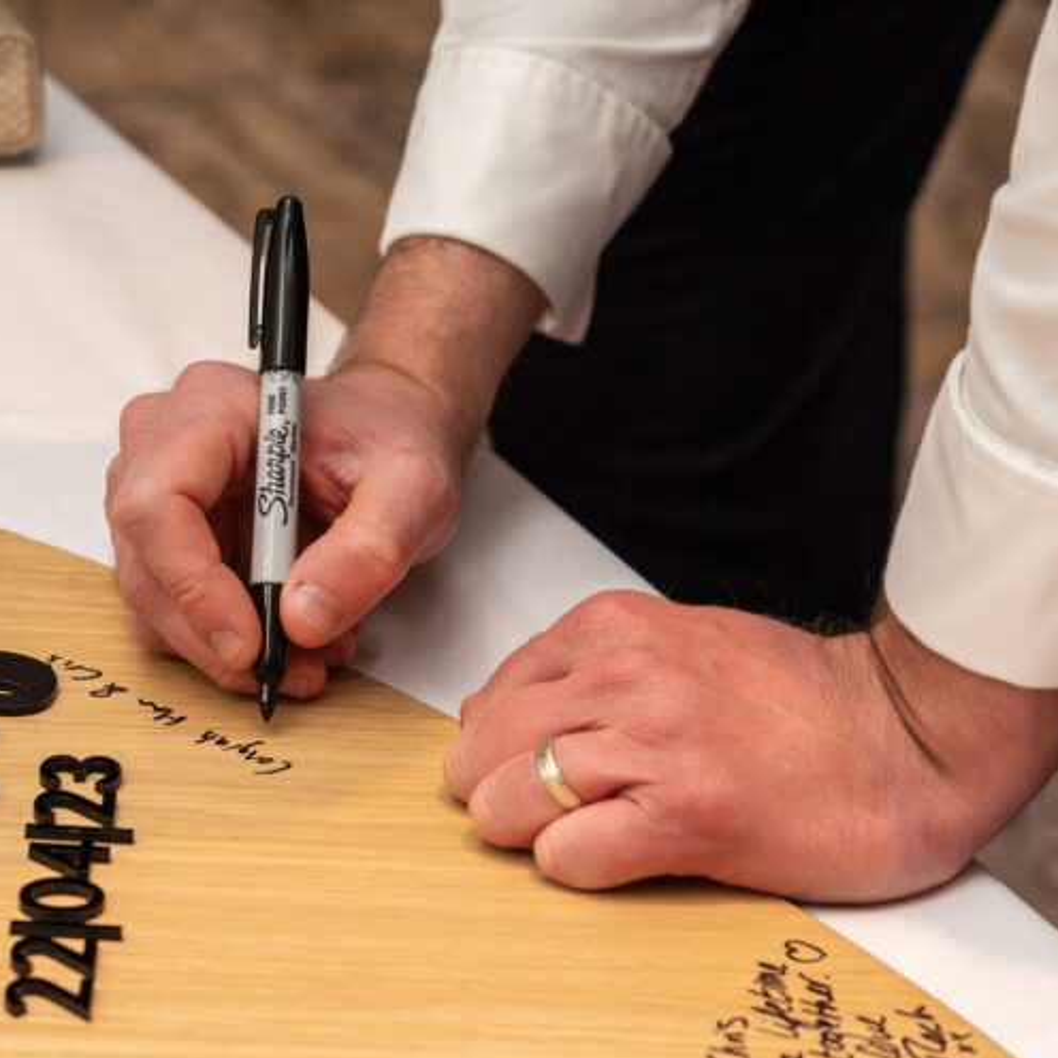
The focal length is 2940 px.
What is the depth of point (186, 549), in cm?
77.0
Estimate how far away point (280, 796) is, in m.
0.748
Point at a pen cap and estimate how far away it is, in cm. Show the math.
Location: (280, 284)
Endpoints: (280, 367), (284, 197)
Span in the image = √((284 − 280)² + (367 − 197)²) = 170 px
Actual span ≈ 4.7 cm
Depth = focal length × actual span / span in the image = 2940 × 4.7 / 170 = 81.3 cm
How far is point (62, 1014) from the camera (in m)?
0.681
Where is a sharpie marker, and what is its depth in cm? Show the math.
Location: (276, 425)
Endpoints: (271, 717), (289, 197)
Span in the image = √((289 − 271)² + (717 − 197)²) = 520 px
Actual span ≈ 14.0 cm
Depth = focal length × actual span / span in the image = 2940 × 14.0 / 520 = 79.2 cm
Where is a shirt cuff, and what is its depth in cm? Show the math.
Location: (523, 169)
Endpoints: (421, 86), (608, 237)
Span in the image = √((608 − 421)² + (237 − 86)²) = 240 px
Actual span ≈ 7.3 cm
Depth = focal length × actual span / span in the image = 2940 × 7.3 / 240 = 89.4 cm
